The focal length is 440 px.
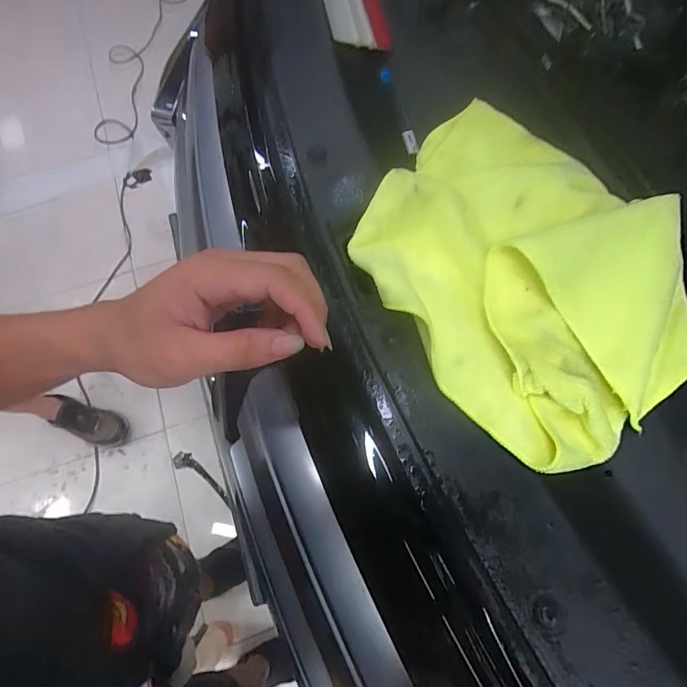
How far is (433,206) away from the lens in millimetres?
373

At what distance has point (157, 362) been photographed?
23.5 cm

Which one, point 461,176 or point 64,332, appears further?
point 461,176

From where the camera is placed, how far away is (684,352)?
32.4 centimetres

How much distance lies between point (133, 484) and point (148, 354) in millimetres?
1216

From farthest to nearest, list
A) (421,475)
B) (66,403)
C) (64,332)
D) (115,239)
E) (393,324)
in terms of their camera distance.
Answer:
(115,239) > (66,403) > (393,324) > (421,475) > (64,332)

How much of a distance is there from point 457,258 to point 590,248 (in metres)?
0.097

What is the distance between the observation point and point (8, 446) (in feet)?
4.133

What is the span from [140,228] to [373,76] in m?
1.461

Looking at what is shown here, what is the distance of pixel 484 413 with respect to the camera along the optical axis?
0.316 meters

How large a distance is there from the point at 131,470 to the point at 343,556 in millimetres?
1093

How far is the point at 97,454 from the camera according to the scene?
4.259 ft

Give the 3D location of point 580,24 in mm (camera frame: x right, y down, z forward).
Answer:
(302, -407, 560)

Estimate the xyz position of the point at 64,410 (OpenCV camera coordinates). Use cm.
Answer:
(-81.0, 19.4, 127.5)

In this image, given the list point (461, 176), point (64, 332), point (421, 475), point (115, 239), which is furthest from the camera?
point (115, 239)

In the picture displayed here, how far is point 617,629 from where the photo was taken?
27.4cm

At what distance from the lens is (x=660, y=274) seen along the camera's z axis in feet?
1.066

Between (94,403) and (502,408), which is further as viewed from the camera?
(94,403)

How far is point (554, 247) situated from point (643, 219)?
65 millimetres

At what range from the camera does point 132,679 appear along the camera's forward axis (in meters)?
0.404

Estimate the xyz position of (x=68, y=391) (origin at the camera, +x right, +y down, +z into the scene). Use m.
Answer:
(-0.844, 0.147, 1.346)

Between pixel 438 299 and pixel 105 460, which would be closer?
pixel 438 299

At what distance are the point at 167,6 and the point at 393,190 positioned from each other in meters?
2.665
